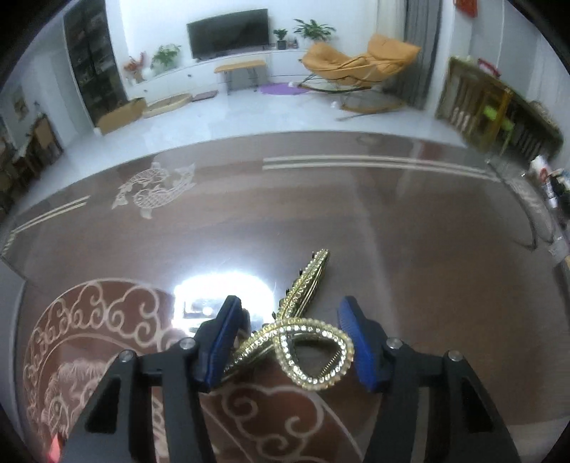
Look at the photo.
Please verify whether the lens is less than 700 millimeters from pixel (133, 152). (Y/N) N
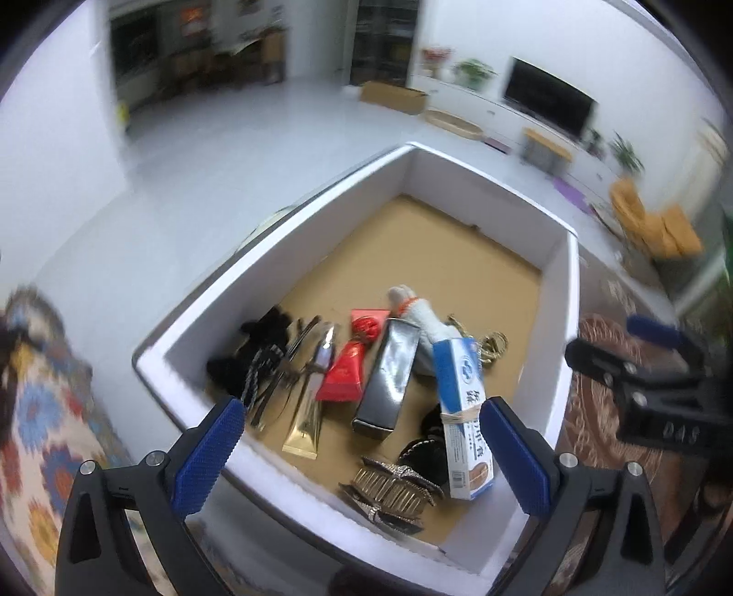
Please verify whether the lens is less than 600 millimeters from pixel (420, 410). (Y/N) Y
